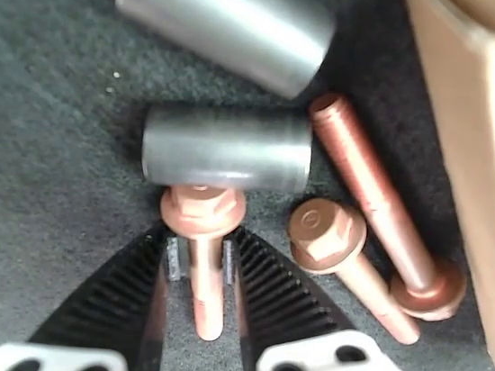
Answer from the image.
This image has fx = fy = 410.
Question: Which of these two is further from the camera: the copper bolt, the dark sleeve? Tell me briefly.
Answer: That would be the copper bolt.

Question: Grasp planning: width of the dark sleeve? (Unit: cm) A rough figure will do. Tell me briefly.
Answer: The dark sleeve: about 2 cm.

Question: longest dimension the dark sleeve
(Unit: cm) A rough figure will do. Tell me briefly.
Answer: Roughly 4 cm at its longest.

